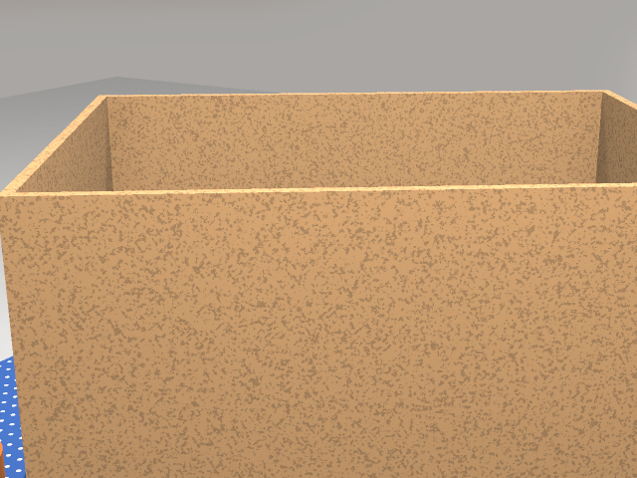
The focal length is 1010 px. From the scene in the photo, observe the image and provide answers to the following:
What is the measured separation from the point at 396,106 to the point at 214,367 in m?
0.331

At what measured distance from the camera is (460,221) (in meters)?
0.513

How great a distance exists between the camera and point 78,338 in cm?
52.3

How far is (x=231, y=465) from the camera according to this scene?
0.549 m

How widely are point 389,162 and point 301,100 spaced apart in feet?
0.283

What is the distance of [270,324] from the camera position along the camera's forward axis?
1.723 ft

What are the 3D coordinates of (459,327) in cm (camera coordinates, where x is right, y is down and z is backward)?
(7.4, 4.6, -53.0)

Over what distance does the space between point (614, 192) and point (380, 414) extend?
16.9 centimetres

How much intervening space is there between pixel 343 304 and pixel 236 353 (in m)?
0.062

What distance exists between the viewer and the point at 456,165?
0.806 metres

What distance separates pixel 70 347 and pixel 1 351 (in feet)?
6.653

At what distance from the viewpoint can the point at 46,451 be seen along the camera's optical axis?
1.779 ft

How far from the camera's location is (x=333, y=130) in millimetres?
794

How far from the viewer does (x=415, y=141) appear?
79.9cm

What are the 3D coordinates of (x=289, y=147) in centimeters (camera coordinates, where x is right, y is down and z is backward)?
(-2.3, -7.2, -79.6)

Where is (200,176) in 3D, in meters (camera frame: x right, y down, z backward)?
(-0.093, -0.049, -0.801)

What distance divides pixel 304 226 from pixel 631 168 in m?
0.324

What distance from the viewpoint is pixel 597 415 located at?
0.549 meters
